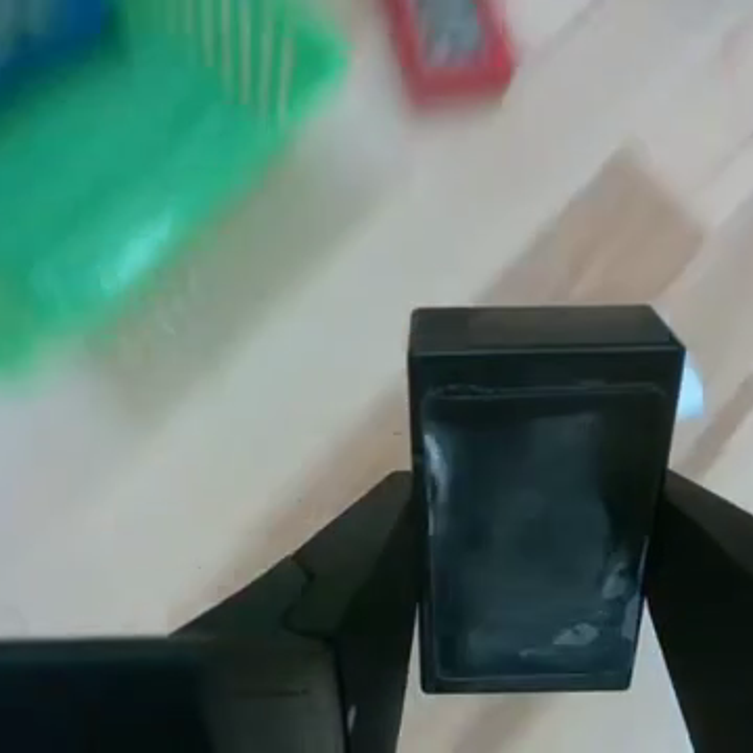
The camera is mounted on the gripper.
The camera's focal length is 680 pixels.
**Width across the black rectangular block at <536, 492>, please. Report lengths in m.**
~0.032 meters

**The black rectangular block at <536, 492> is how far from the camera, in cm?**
~8.8 centimeters

